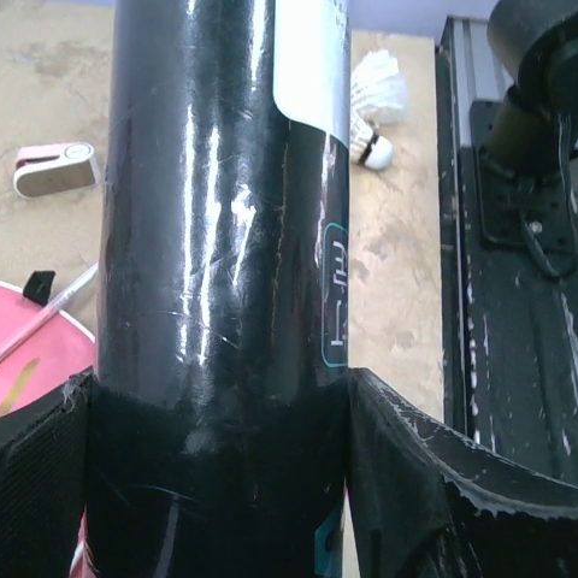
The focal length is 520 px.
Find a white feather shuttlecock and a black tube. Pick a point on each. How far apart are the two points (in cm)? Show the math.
White feather shuttlecock: pixel (378, 78), depth ≈ 45.0 cm
Black tube: pixel (219, 442), depth ≈ 10.2 cm
Gap across the image ≈ 24.4 cm
Depth gap = 45.0 - 10.2 = 34.8 cm
Total distance = √(gap across the image² + depth gap²) = √(24.4² + 34.8²) = 42.5 cm
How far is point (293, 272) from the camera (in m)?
0.110
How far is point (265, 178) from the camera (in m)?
0.109
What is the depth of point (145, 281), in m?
0.109
